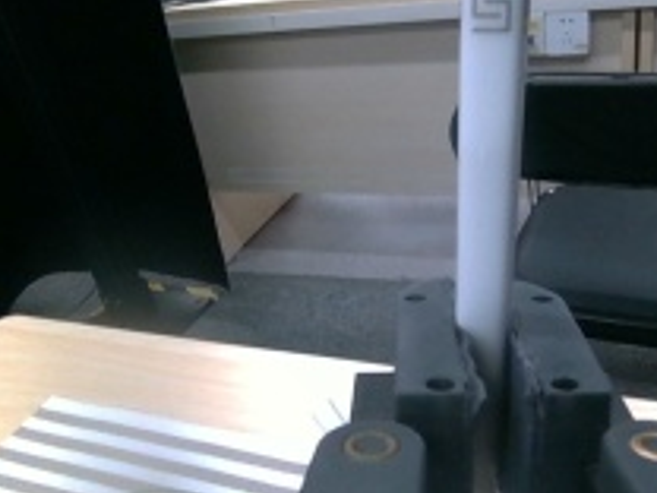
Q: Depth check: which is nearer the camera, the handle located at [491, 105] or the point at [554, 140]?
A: The handle located at [491, 105]
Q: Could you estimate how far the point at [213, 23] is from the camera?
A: 175.3 centimetres
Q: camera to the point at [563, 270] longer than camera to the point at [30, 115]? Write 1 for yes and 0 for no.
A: 0
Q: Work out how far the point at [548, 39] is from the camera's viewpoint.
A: 137.5 centimetres
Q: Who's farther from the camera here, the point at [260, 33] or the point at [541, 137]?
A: The point at [260, 33]
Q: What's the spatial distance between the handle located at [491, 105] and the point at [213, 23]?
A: 177.6 centimetres
